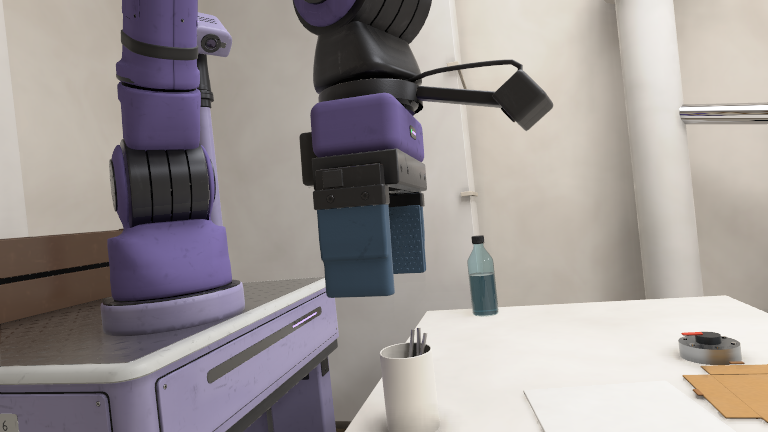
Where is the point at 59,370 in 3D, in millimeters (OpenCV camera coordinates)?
(-330, 157, 474)

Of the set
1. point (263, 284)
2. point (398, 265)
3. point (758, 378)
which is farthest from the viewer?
point (263, 284)

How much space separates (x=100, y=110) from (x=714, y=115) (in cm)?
203.3

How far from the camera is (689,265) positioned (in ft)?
5.253

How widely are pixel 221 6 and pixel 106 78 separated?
53.5 centimetres

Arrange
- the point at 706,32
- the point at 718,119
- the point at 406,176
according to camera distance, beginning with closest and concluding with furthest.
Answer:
the point at 406,176 < the point at 718,119 < the point at 706,32

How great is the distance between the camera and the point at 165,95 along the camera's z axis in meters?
0.591

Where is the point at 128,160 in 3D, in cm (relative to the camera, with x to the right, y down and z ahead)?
(-33.4, -7.2, 60.9)

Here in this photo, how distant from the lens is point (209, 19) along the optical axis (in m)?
0.965

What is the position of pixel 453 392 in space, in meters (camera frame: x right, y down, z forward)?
(0.116, 0.296, 0.782)

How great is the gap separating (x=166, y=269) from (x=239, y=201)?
127.8 cm

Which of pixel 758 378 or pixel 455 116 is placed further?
pixel 455 116

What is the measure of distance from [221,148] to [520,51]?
1294 mm

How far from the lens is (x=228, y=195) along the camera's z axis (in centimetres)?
186.4

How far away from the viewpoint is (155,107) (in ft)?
1.943

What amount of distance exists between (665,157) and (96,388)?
173.5 cm

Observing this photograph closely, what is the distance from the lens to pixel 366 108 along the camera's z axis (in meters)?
0.267

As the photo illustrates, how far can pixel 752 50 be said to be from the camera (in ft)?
5.743

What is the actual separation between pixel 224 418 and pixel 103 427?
0.150 m

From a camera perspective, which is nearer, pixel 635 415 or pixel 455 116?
pixel 635 415

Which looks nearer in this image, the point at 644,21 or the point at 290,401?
the point at 290,401

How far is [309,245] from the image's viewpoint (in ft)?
5.856

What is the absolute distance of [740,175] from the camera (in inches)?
69.81
